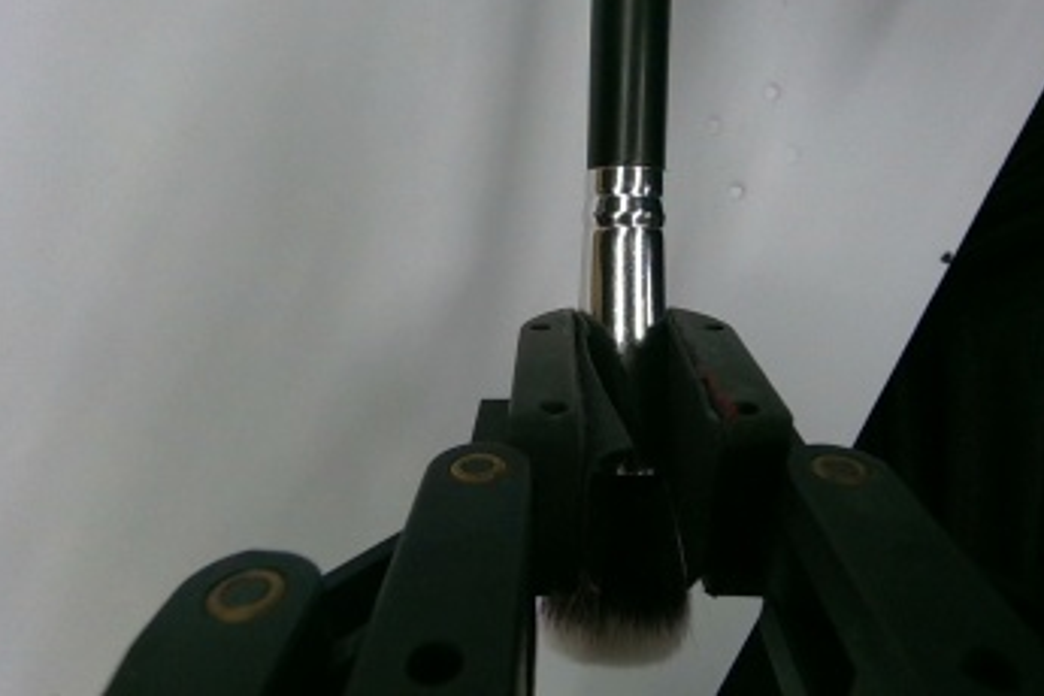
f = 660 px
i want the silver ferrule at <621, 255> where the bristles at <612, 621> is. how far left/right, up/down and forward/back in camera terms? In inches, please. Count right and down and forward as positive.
+0.0, +1.9, +0.0
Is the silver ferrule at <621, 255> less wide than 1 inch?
yep
